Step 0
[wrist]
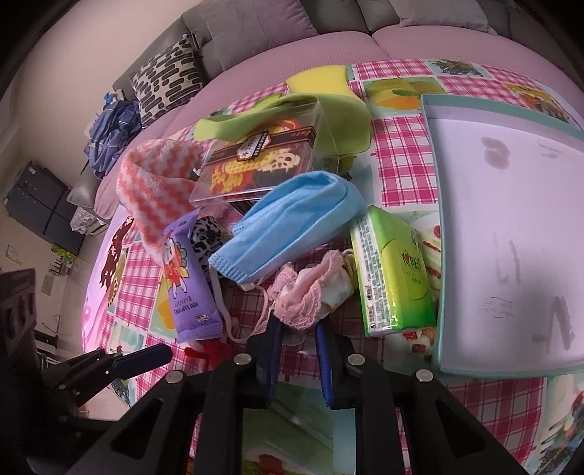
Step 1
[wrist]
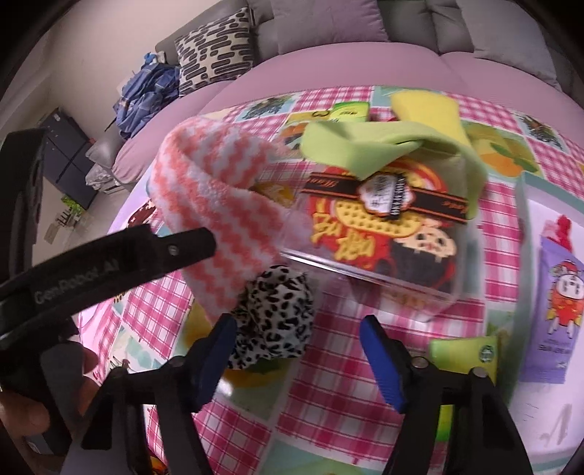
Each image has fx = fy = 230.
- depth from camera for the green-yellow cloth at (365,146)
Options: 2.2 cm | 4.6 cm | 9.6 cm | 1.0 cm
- 9.6 cm
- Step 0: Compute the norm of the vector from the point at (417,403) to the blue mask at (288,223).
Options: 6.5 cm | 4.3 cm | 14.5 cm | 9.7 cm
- 9.7 cm
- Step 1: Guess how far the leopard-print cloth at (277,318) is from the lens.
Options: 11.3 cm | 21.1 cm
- 11.3 cm
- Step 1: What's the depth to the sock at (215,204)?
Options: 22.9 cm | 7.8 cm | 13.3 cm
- 13.3 cm
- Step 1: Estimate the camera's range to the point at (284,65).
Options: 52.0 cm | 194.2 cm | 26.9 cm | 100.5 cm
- 52.0 cm
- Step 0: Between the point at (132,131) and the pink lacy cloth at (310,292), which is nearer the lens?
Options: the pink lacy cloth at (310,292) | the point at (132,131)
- the pink lacy cloth at (310,292)
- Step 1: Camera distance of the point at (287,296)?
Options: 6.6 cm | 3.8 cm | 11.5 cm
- 11.5 cm
